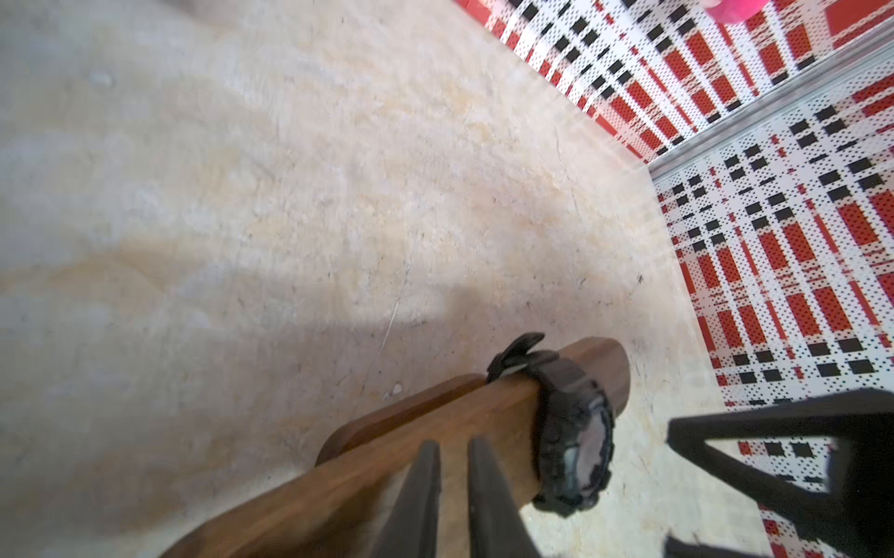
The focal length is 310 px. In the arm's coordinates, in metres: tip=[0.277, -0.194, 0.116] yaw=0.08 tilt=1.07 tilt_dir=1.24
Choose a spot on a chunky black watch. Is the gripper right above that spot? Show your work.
Chunky black watch: pixel (575, 419)
Spot straight below the gripper: (337, 450)
Offset right in the image ≈ 0.067 m
Offset up in the image ≈ 0.011 m
Image right, in the arm's axes = (cos(yaw), sin(yaw)) = (cos(0.08), sin(0.08)) = (0.997, 0.080)
Image up, in the arm's axes = (-sin(yaw), cos(yaw)) = (-0.080, 0.997)
Move = offset right × image right + offset up × image up = 0.067 × (0.997, 0.080) + 0.011 × (-0.080, 0.997) = (0.066, 0.016) m
Goal = tip + move = (0.277, -0.194) + (0.066, 0.016) = (0.343, -0.178) m
Distance to move = √(0.066² + 0.016²) = 0.068 m
Lined up (within 0.02 m)? 0.068 ≥ 0.02, so no
